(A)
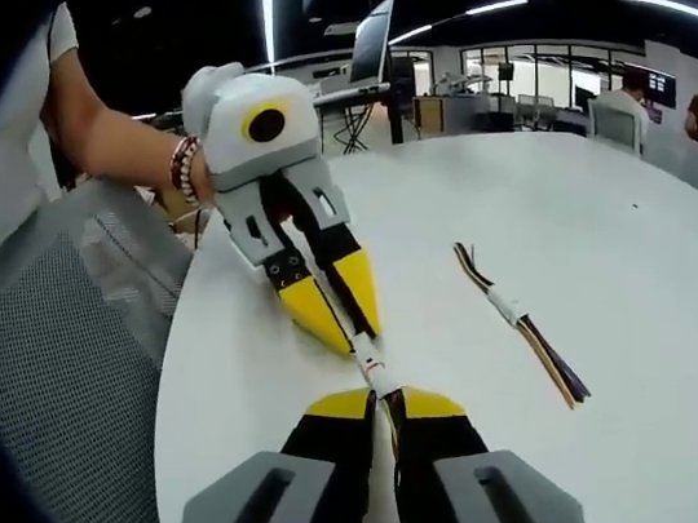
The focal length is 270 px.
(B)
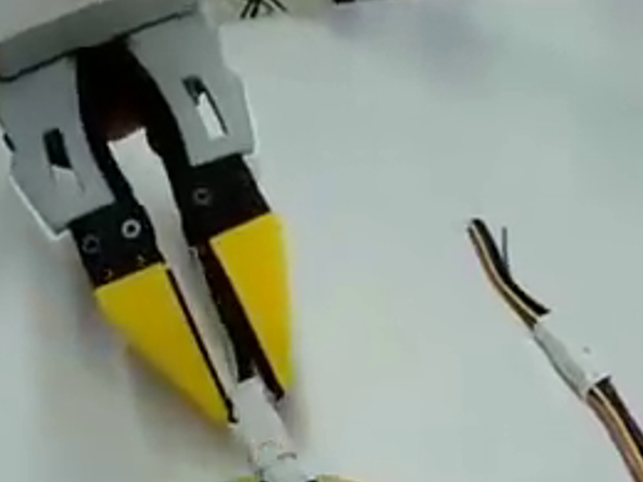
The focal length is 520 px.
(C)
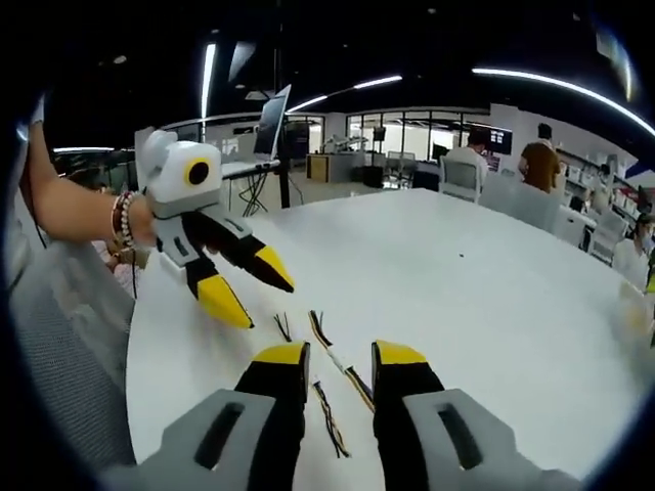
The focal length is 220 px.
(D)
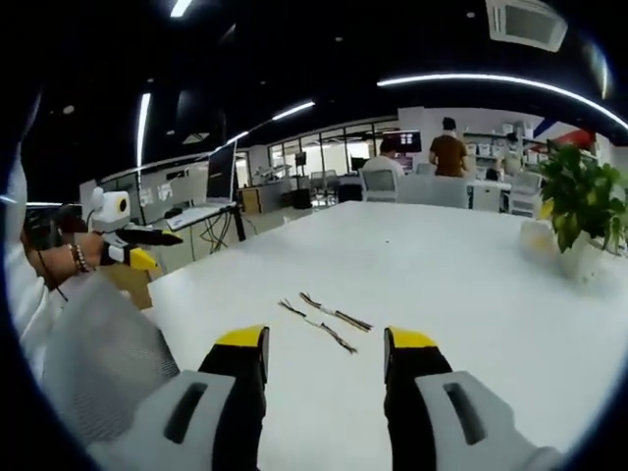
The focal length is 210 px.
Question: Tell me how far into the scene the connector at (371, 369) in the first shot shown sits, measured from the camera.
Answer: around 14.3 centimetres

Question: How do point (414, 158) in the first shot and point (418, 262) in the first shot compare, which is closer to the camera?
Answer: point (418, 262) in the first shot

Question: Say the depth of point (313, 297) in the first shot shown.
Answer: around 14.8 centimetres

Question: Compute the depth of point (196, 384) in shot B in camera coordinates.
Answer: around 13.4 centimetres

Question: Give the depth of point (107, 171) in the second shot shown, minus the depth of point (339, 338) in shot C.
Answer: -7.9 centimetres

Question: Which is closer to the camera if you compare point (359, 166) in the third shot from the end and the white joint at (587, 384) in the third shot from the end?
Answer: the white joint at (587, 384) in the third shot from the end

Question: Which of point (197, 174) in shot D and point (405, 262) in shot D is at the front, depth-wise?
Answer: point (405, 262) in shot D

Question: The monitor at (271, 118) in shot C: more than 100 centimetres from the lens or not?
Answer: no

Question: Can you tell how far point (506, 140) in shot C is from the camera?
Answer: around 201.1 centimetres

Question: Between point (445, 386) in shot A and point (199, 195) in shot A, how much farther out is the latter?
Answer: around 8.7 centimetres

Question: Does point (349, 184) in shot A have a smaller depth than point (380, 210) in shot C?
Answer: yes

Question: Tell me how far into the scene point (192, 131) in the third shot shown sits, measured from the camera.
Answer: around 460.0 centimetres

